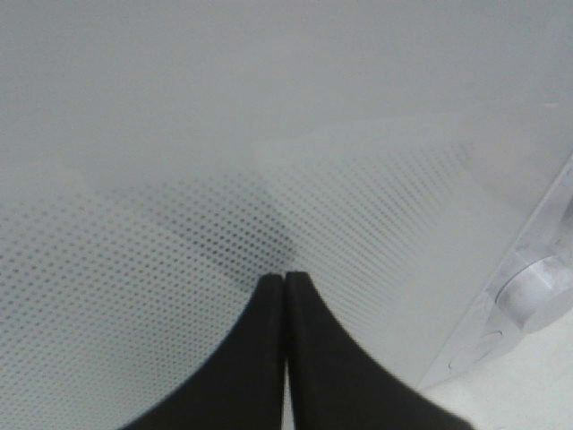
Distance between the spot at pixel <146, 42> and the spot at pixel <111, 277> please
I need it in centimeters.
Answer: Just about 5.7 cm.
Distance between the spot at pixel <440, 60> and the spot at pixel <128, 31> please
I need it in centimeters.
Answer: Just about 7.9 cm.
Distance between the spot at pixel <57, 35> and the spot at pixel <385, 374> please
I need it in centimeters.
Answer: Just about 8.1 cm.
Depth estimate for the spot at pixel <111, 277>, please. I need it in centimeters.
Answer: About 10.9 cm.
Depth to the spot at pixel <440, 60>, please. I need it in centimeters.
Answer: Approximately 11.8 cm.
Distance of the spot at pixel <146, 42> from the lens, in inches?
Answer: Approximately 3.4 in.
